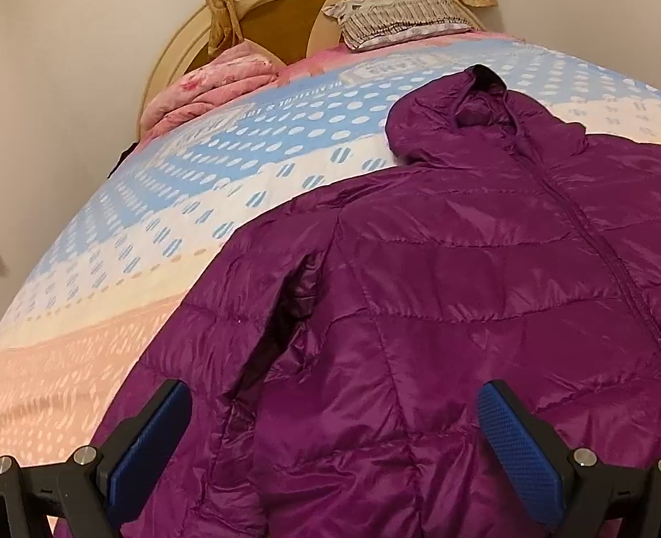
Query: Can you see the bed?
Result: Yes
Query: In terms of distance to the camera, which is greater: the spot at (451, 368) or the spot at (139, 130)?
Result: Between the spot at (451, 368) and the spot at (139, 130), the one lying at greater depth is the spot at (139, 130).
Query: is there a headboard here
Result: Yes
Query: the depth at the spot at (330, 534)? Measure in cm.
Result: The spot at (330, 534) is at a depth of 10.4 cm.
